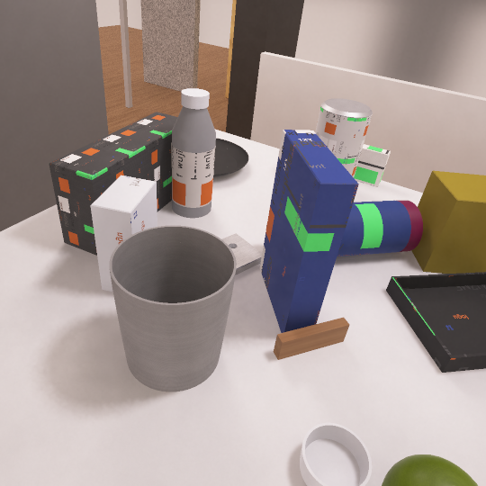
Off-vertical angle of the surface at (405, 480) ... 40 degrees
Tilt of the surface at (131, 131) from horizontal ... 0 degrees
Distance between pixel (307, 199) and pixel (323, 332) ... 11.9 centimetres
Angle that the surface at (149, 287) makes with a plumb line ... 3 degrees
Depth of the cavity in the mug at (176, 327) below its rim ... 9.1 centimetres
